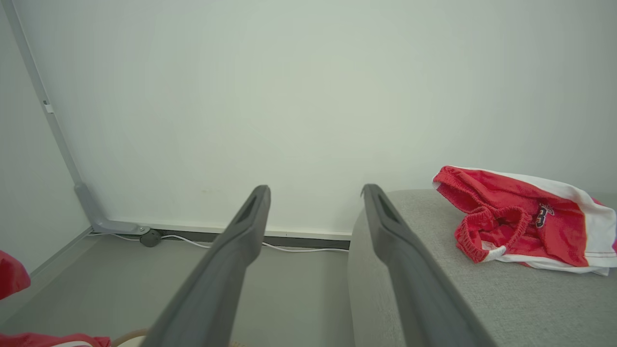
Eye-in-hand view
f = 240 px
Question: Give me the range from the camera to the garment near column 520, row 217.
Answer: 30.6 centimetres

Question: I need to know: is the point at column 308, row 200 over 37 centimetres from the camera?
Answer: yes

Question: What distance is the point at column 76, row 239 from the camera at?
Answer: 76.7 centimetres

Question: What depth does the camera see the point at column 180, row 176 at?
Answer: 74.0 centimetres

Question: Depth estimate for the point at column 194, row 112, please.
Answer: 64.4 centimetres

